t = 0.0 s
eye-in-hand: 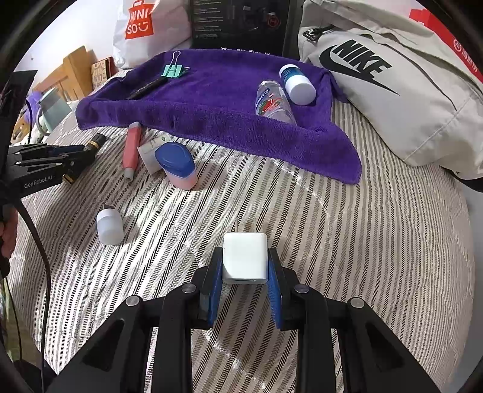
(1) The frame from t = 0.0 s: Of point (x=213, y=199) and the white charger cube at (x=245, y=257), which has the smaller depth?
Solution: white charger cube at (x=245, y=257)
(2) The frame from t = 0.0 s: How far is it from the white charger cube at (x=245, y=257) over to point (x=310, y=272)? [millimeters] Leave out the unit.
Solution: 54
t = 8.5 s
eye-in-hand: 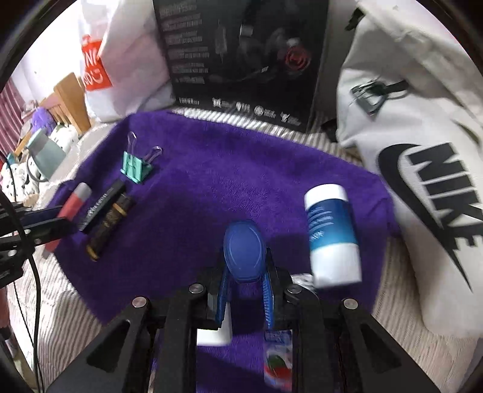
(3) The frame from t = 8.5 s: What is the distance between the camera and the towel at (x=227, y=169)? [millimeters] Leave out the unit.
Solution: 185
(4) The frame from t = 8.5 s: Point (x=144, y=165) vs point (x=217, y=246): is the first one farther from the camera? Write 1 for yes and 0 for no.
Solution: 1
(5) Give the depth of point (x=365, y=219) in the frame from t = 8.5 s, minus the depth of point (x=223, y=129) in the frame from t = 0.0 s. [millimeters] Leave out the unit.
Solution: -25
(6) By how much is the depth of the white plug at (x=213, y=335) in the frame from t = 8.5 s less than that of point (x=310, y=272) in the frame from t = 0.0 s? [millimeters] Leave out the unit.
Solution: 29
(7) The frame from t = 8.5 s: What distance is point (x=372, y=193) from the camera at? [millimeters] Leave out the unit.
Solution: 131
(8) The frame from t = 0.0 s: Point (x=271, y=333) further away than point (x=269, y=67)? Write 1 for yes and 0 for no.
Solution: 0
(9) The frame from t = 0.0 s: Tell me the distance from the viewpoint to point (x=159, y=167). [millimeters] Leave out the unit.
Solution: 148
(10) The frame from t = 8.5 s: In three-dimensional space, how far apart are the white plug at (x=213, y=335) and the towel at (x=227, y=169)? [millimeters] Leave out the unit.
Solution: 148
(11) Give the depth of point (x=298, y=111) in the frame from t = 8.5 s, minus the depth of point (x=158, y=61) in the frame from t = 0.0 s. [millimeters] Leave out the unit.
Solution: -65
